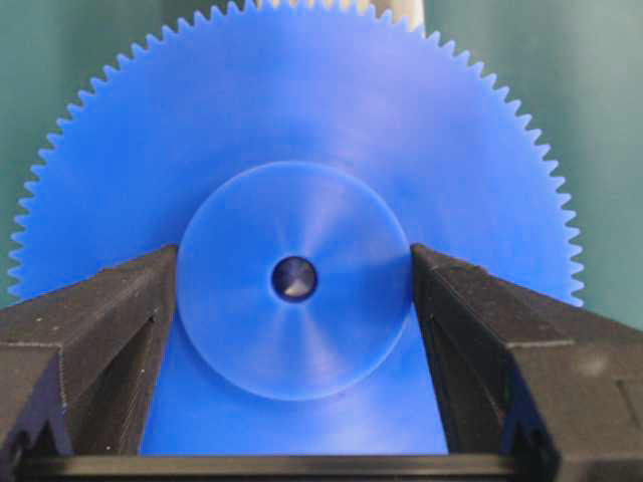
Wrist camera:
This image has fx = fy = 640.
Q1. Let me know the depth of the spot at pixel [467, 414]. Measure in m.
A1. 0.123 m

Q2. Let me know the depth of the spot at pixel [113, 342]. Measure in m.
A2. 0.110 m

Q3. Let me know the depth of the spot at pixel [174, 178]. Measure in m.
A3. 0.169 m

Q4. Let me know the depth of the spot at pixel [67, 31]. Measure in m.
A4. 0.247 m

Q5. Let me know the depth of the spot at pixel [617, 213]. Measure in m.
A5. 0.224 m

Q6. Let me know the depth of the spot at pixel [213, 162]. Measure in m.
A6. 0.169 m

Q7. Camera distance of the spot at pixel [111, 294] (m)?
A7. 0.115 m

